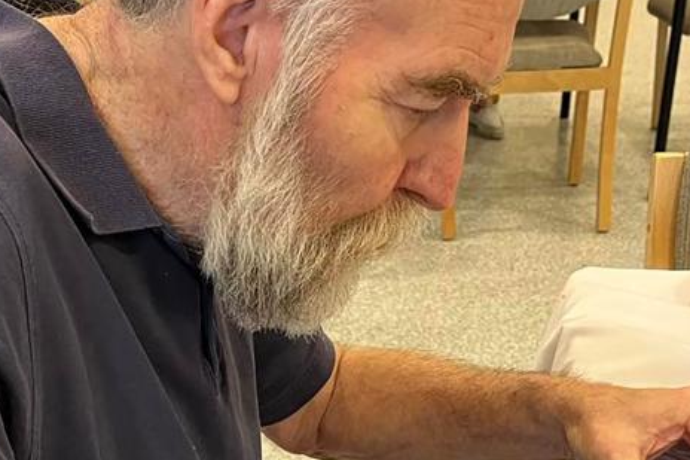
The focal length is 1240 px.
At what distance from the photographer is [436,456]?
4.02 feet

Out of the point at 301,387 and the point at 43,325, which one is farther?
the point at 301,387

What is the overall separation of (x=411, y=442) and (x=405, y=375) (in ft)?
0.22

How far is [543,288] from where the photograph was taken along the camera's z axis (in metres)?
2.97

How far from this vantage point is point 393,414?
48.8 inches

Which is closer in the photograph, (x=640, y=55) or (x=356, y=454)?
(x=356, y=454)

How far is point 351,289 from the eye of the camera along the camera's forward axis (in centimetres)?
98

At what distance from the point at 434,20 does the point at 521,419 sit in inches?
18.3

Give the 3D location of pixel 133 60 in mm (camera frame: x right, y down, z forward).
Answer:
(-152, -122, 901)

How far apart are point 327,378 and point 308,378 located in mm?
32

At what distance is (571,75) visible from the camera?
3228 millimetres

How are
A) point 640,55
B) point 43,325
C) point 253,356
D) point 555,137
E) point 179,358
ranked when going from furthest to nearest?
point 640,55 > point 555,137 > point 253,356 > point 179,358 > point 43,325

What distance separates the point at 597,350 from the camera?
1214 mm

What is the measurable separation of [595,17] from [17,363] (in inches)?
125

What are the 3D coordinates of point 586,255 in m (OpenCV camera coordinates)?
(0.62, 0.06, 3.15)

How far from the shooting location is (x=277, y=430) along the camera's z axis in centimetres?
126

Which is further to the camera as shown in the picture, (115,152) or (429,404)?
(429,404)

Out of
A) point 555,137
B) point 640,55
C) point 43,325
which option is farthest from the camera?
point 640,55

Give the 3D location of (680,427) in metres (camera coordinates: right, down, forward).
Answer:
(0.28, 0.16, 1.01)

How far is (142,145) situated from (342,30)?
0.18 meters

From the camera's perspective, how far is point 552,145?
12.9 feet

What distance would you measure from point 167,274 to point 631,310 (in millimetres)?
549

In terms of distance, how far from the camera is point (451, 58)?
0.84 m
